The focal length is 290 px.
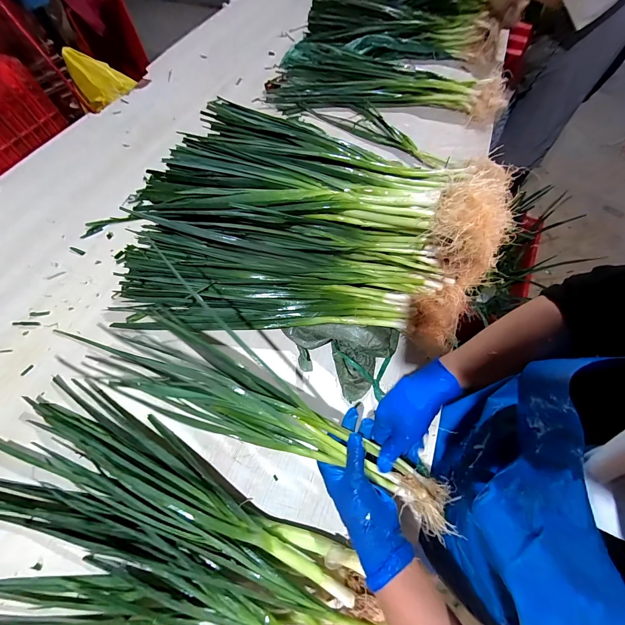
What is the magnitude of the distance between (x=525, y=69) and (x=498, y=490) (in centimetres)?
139.2

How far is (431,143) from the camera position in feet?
2.76

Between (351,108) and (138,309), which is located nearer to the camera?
(138,309)

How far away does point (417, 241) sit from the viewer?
1.613 ft

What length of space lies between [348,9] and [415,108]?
0.57m

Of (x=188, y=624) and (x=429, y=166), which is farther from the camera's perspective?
(x=429, y=166)

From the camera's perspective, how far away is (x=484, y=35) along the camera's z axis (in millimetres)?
1019

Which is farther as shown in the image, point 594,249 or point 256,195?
point 594,249

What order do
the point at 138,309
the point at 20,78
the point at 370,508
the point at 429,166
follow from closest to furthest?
the point at 370,508
the point at 138,309
the point at 429,166
the point at 20,78

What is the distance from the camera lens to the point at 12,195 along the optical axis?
75.3cm

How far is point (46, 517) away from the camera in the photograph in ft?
1.33

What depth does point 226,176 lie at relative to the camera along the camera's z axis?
22.06 inches

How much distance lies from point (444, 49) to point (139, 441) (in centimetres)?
149.4

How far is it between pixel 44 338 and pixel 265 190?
49.9cm

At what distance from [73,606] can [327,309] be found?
524 mm

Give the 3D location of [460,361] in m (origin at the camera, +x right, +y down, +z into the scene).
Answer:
(0.180, 0.060, 0.351)

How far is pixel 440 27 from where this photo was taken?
1.04 meters

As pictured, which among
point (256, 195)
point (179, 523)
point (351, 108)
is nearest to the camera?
point (179, 523)

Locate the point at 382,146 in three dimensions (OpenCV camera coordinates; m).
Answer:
(0.196, -0.464, 0.812)

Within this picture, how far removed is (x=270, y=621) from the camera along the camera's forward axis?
333 mm

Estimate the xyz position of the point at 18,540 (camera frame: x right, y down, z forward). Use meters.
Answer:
(-0.402, 0.311, 0.395)

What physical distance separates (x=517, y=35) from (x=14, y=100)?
2649mm

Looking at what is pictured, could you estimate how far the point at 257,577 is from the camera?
35.6 centimetres
